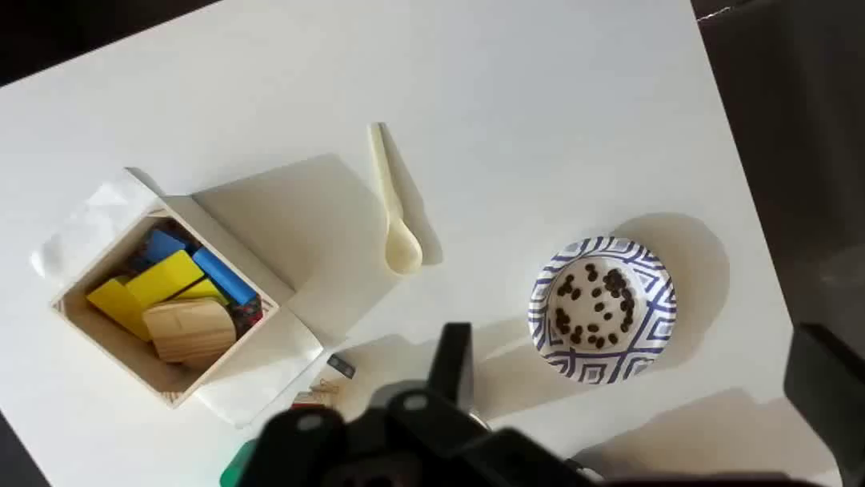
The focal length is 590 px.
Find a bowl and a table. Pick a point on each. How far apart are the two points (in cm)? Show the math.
Bowl: at (658, 316), depth ≈ 60.0 cm
Table: at (520, 119), depth ≈ 57.2 cm
Offset in the image plane ≈ 23.9 cm
Depth offset = 60.0 − 57.2 = 2.8 cm
Distance = √(offset in the image plane² + depth offset²) = √(23.9² + 2.8²) = 24.1 cm
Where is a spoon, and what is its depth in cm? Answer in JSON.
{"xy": [391, 196], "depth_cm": 56.4}
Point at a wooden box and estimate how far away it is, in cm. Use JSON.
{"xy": [239, 260], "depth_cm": 52.3}
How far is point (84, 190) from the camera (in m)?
0.533
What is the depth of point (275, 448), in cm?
10.1
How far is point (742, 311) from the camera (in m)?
0.642
